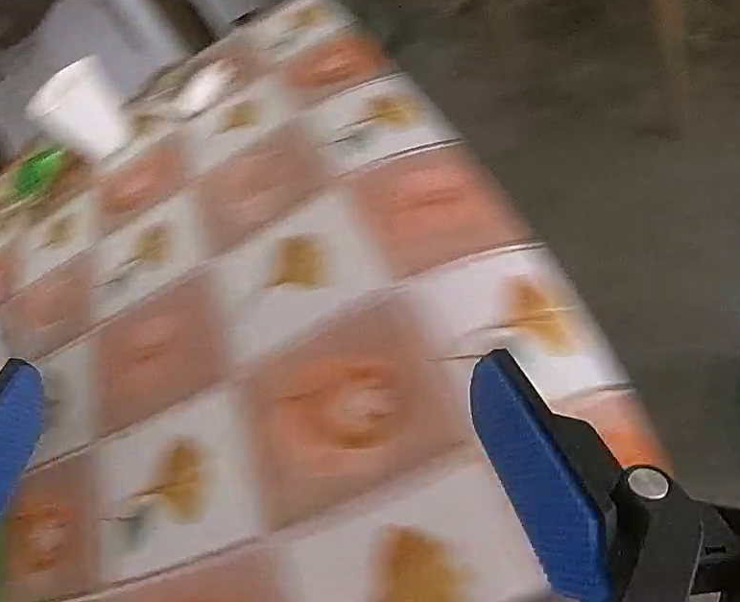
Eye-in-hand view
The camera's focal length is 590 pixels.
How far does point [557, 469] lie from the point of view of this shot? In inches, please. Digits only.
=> 3
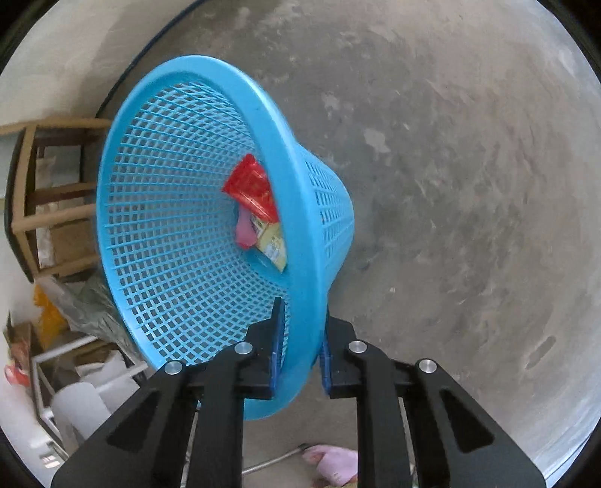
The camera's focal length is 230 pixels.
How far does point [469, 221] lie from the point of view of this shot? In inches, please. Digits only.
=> 8
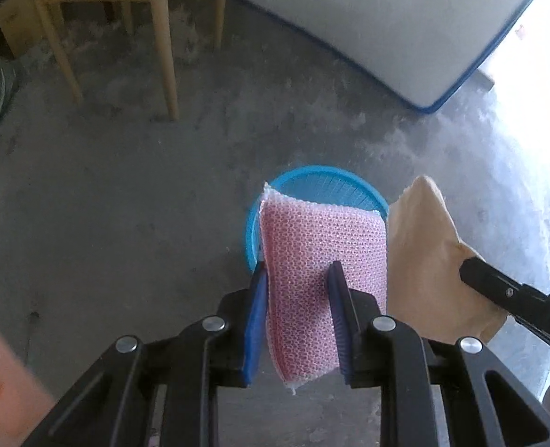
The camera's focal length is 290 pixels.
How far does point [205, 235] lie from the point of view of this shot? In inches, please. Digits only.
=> 25
